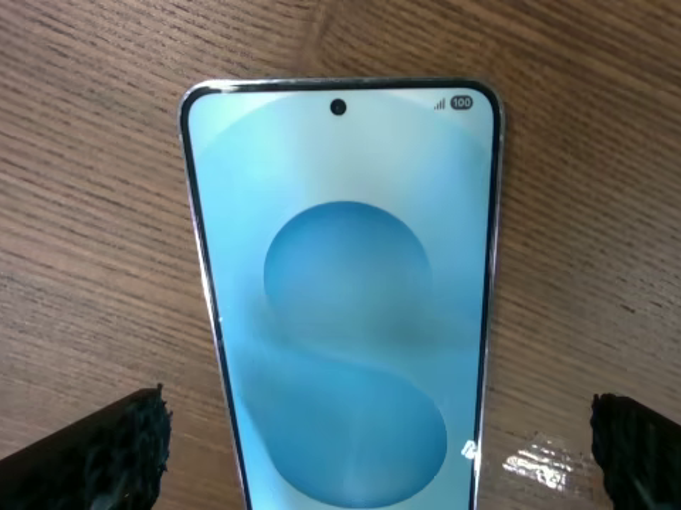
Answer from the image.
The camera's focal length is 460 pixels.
**Question:** Give the horizontal offset in the image from the fingertips to the phone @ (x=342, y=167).
**Answer:** 1.0 cm left

**Question:** Going by the picture from the wrist, should the gripper shift up or shift down to point at the phone?
**Answer:** up

**Question:** What forward distance along the gripper's axis separates the fingertips from the phone?
**Answer:** 3.1 cm

